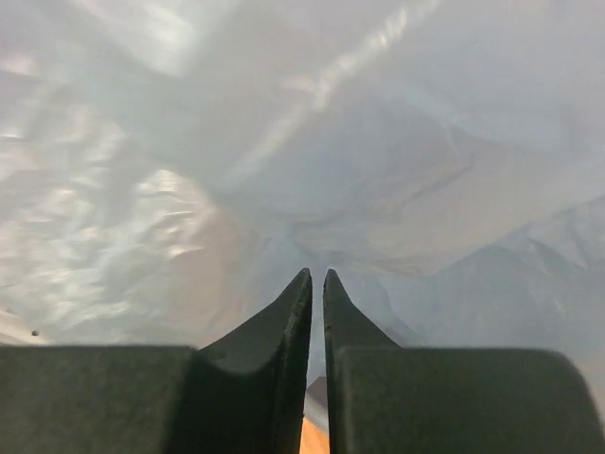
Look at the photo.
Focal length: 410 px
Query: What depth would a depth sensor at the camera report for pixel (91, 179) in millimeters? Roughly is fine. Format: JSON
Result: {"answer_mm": 278}
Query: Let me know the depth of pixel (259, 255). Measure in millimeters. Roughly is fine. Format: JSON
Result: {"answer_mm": 263}
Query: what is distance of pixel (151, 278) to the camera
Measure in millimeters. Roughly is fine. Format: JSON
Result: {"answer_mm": 292}
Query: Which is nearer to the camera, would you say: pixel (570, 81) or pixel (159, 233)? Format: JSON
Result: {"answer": "pixel (570, 81)"}
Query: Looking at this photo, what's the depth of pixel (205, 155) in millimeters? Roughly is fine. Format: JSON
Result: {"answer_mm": 253}
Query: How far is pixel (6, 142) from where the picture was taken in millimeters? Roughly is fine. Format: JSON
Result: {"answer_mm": 281}
